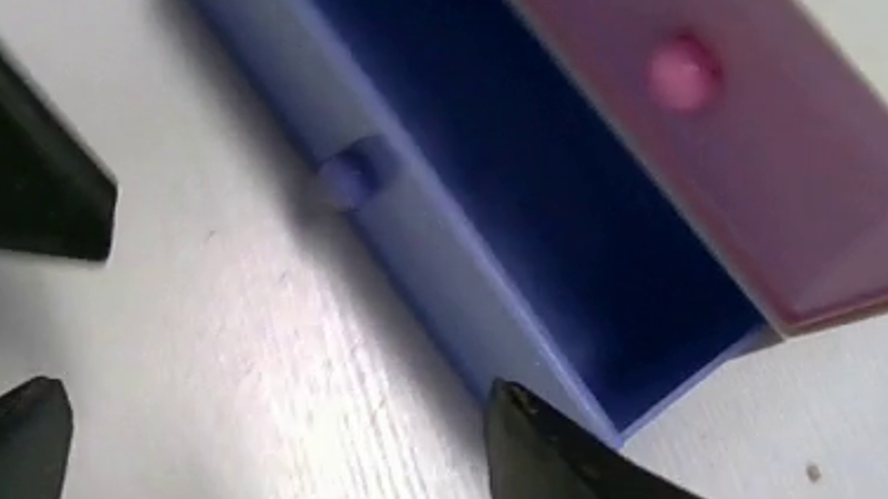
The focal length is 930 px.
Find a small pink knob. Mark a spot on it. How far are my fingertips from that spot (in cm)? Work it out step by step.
Where the fingertips would meet: at (275, 403), depth ≈ 14.9 cm
Small pink knob: at (681, 69), depth ≈ 22.6 cm
Ahead = object depth - fingertip depth = 22.6 - 14.9 = 7.7 cm
Right of the fingertips ≈ 9.7 cm
Down from the fingertips ≈ -7.4 cm
Distance = sqrt(ahead^2 + right^2 + down^2) = sqrt(7.7^2 + 9.7^2 + (-7.4)^2) = 14.4 cm
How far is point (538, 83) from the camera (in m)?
0.36
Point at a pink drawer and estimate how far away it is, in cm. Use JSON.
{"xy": [835, 217], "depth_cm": 21.3}
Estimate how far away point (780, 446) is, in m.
0.34
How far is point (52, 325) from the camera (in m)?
0.31
